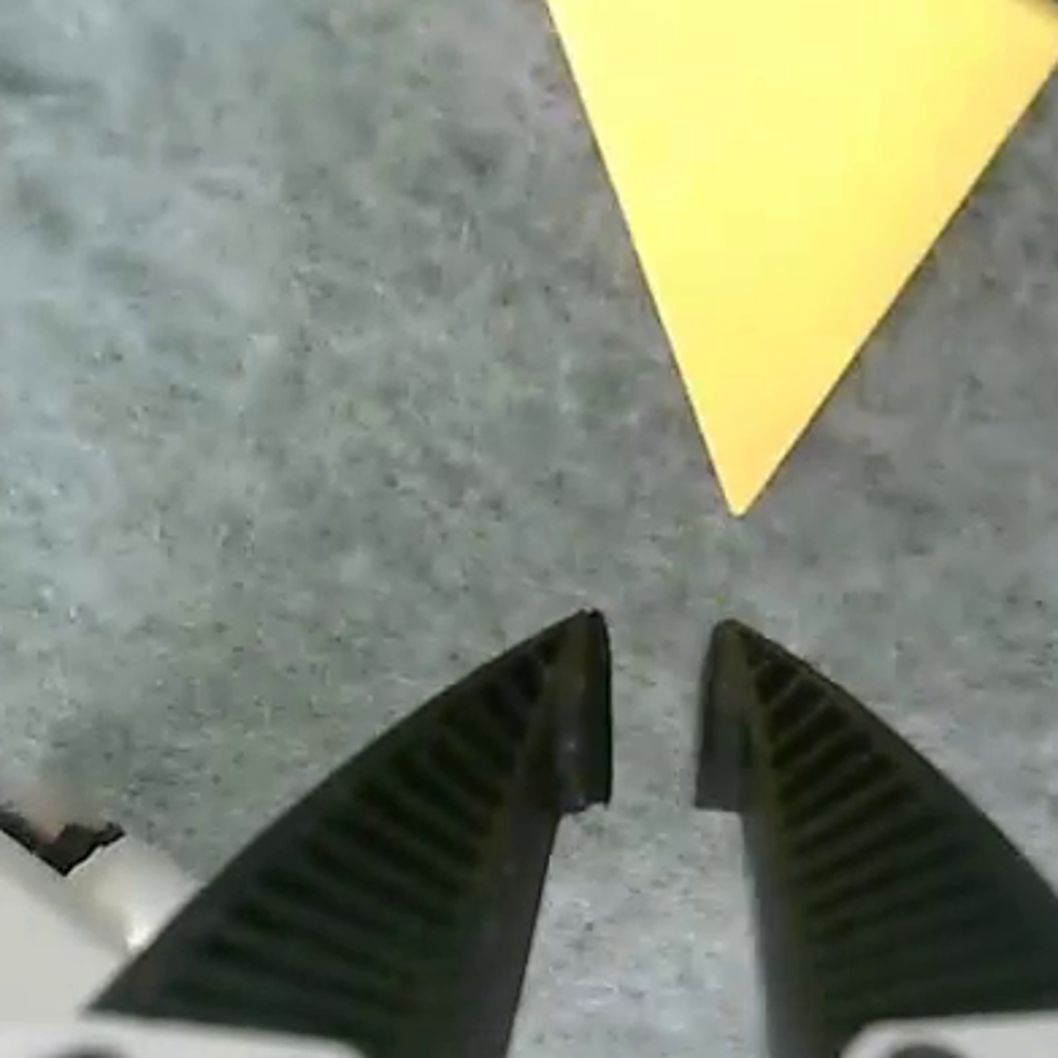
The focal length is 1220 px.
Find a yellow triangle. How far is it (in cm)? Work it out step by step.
Location: (802, 71)
Edges: (606, 167), (1054, 5)
Size in the image = sqrt((1054 - 606)**2 + (167 - 5)**2) = 476 px
True size ~ 5.1 cm
Depth = focal length * true size / size in the image = 1220 * 5.1 / 476 = 13.1 cm
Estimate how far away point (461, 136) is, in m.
0.15
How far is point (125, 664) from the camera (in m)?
0.20
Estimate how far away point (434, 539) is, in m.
0.18
